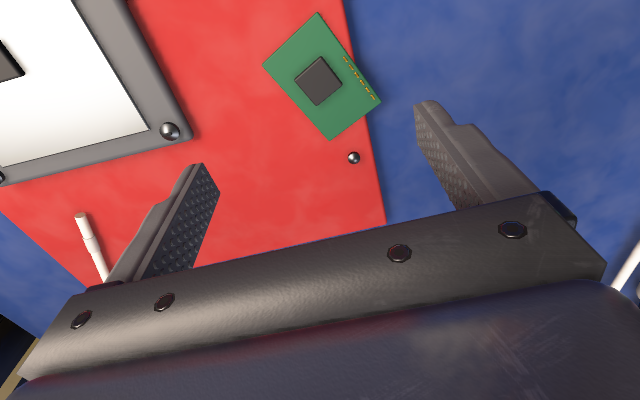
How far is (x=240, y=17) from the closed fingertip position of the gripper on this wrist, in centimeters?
15.5

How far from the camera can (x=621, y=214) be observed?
1.285 ft

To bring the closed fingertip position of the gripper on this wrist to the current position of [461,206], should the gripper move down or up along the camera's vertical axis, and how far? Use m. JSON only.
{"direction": "down", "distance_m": 0.025}

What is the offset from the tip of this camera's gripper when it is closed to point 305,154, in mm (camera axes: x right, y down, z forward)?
(-9, -22, 160)

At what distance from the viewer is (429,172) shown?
1.137 feet

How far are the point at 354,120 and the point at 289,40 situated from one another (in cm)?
8.6

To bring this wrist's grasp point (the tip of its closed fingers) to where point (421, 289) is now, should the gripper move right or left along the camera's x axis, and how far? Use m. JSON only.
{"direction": "right", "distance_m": 0.023}

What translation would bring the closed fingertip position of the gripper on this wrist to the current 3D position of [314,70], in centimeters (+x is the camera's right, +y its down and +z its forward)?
(0.1, -8.2, 10.6)

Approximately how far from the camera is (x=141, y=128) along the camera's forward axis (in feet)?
0.908

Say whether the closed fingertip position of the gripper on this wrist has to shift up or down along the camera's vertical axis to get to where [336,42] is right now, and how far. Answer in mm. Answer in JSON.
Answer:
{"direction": "up", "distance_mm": 101}

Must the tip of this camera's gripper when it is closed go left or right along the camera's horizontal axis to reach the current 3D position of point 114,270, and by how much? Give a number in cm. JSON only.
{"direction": "left", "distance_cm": 6.2}

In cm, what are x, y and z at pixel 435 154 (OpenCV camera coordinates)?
(4.4, -1.7, 12.1)

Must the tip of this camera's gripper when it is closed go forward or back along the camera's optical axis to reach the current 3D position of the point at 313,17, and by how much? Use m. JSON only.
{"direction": "forward", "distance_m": 0.087}

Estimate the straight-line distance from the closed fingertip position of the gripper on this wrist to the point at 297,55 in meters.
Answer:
0.139

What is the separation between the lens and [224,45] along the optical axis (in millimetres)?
254

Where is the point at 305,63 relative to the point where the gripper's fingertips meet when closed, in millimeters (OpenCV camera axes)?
(-6, -88, 107)

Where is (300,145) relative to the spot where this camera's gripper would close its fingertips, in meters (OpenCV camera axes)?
(-0.013, -0.029, 0.154)

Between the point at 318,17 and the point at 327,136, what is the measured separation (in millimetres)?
98

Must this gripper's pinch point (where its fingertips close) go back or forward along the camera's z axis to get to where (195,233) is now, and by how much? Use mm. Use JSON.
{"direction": "back", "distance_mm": 20}

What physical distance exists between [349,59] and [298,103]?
0.183 ft
